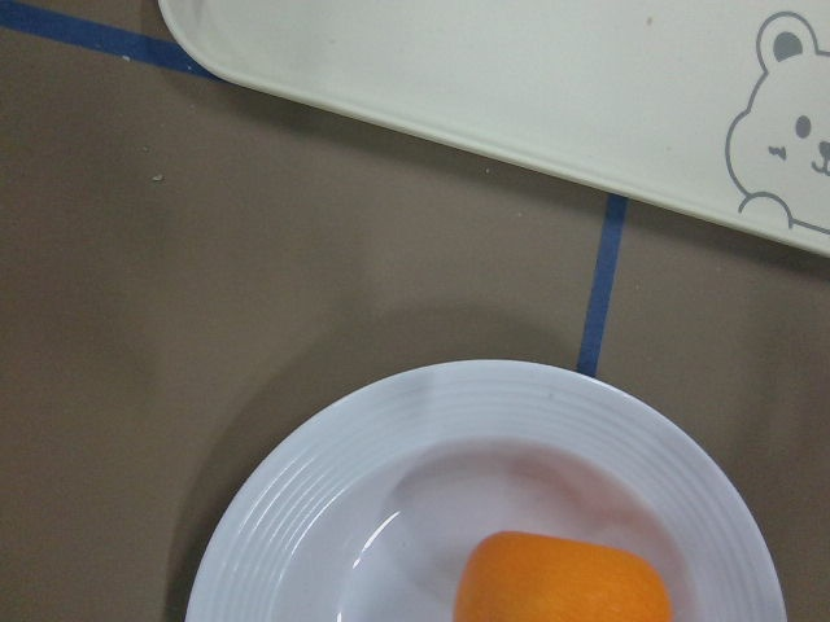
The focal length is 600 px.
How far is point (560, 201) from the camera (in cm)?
26.6
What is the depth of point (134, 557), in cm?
23.2
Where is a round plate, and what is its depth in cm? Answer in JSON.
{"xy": [355, 525], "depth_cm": 22.6}
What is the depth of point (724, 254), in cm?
28.6
